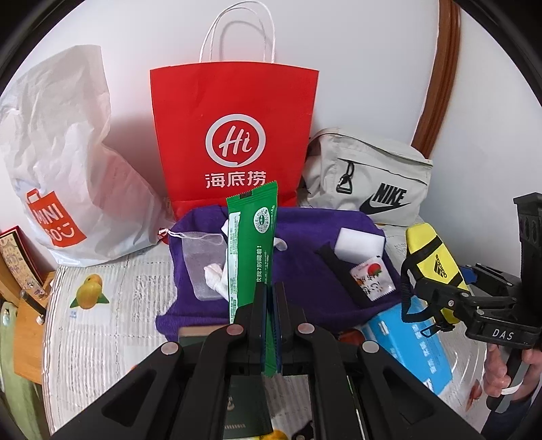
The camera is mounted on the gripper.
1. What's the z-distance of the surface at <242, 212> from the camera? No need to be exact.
13 cm
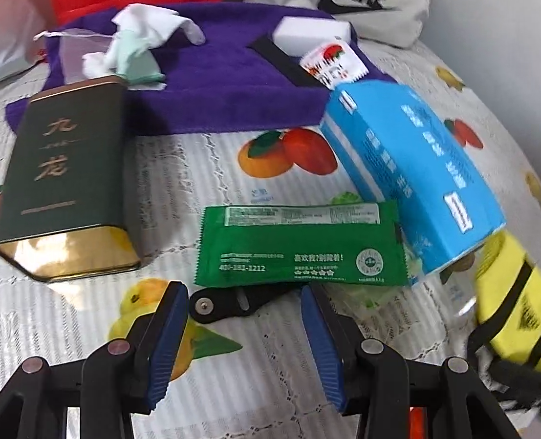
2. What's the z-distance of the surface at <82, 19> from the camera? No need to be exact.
25 cm
